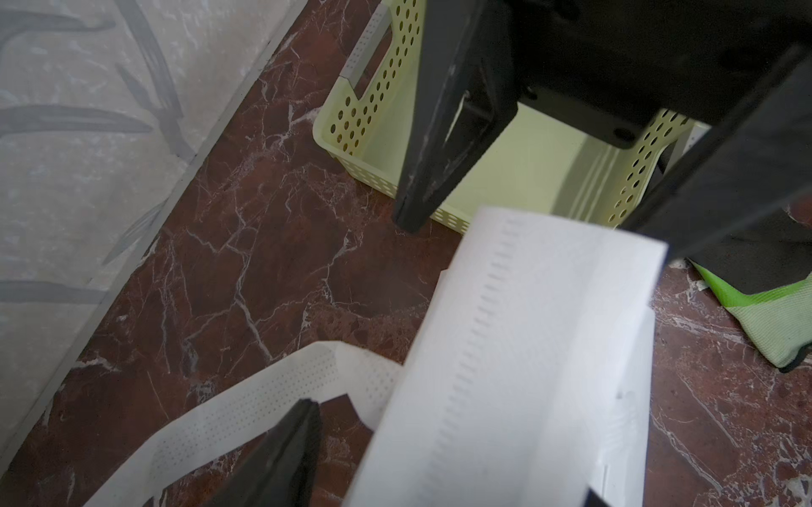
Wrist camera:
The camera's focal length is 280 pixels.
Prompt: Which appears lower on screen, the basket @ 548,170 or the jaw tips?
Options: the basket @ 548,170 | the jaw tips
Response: the jaw tips

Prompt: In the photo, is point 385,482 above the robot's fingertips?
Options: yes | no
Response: no

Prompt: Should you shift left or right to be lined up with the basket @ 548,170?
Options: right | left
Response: right

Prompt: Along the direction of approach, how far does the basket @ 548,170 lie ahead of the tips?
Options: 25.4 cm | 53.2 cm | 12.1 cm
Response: 25.4 cm

